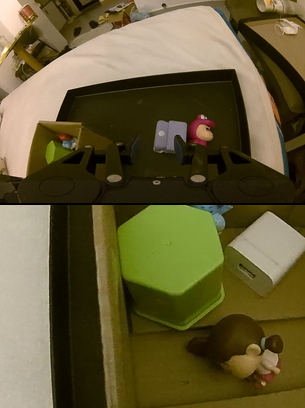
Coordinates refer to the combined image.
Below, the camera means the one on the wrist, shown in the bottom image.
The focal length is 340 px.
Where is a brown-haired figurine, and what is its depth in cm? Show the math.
Location: (241, 353)
Opposite edges: (226, 371), (253, 319)
Size in pixels = sqrt((253 - 226)^2 + (371 - 319)^2) = 59 px
True size ≈ 3.0 cm
Distance from the camera = focal length * true size / size in pixels = 340 * 3.0 / 59 = 17.3 cm
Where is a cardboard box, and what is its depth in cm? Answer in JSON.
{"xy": [107, 305], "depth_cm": 10.8}
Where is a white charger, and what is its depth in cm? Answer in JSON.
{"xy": [267, 252], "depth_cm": 18.1}
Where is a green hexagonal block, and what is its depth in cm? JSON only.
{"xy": [171, 262], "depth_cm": 14.4}
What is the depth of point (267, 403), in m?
0.177
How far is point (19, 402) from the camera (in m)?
0.201
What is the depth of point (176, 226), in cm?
14.8
